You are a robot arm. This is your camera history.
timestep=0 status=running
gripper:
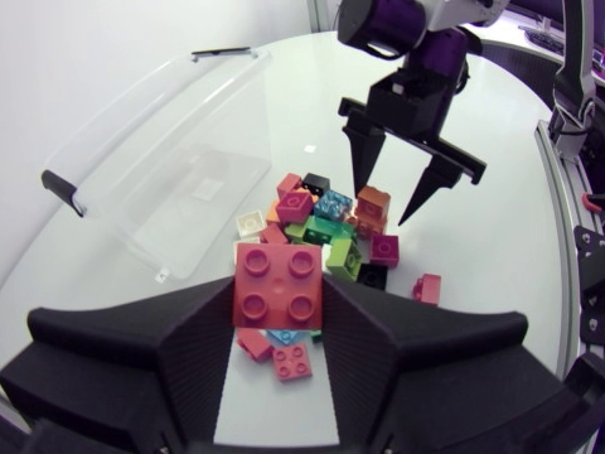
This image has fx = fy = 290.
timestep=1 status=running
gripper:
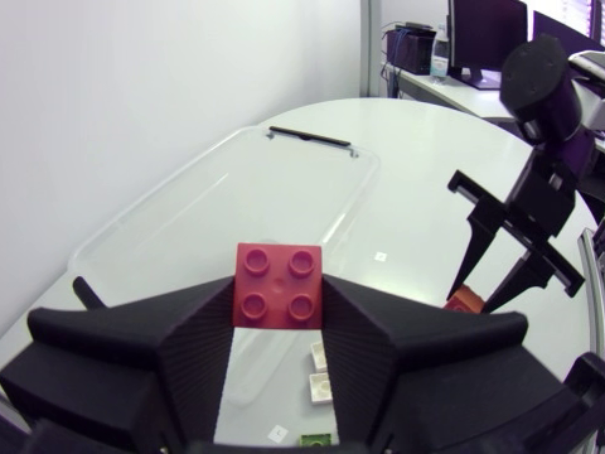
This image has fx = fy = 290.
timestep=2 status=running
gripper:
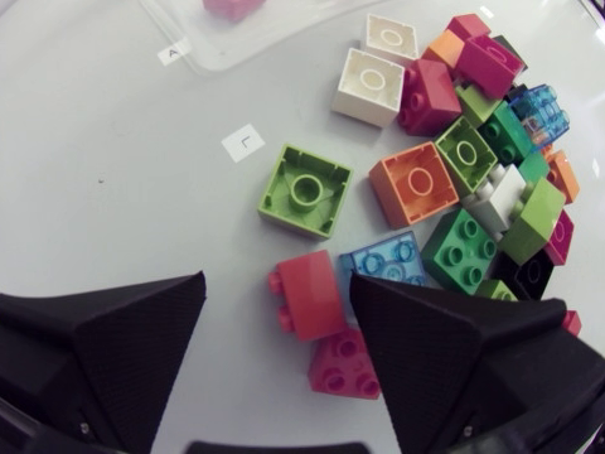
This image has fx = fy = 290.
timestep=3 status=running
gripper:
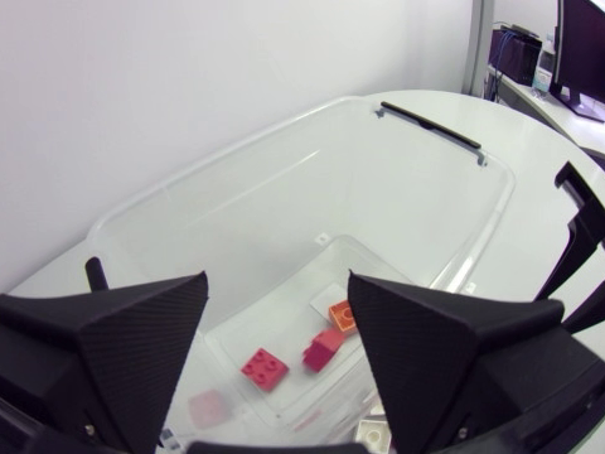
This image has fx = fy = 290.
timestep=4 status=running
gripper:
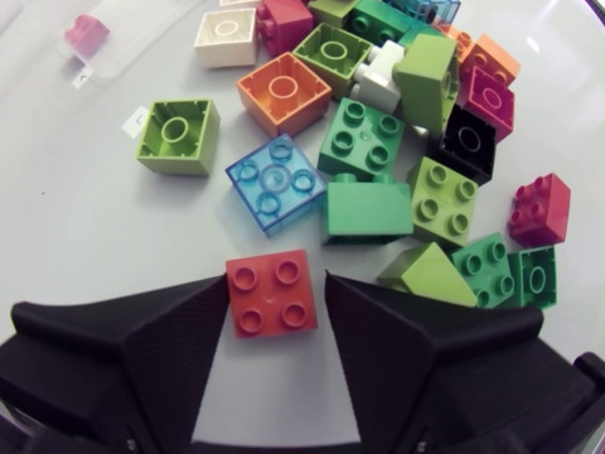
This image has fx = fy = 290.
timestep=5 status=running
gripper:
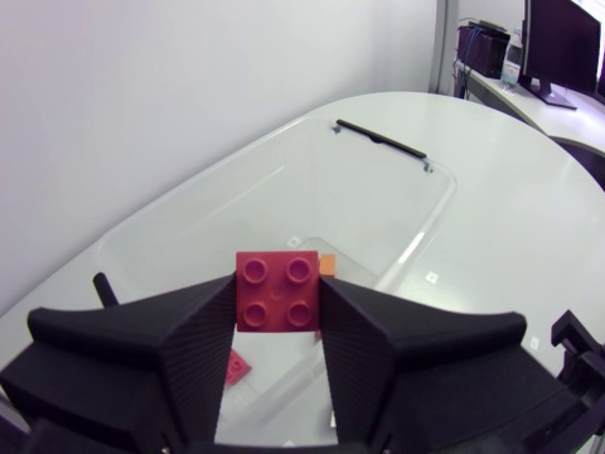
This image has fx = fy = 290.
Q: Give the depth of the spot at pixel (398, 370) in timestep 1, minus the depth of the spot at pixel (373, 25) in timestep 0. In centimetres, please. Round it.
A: -13 cm
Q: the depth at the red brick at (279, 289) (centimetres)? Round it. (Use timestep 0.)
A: 10 cm
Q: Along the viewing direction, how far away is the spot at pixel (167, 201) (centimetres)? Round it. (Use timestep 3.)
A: 19 cm
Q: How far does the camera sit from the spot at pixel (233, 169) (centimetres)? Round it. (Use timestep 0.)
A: 34 cm
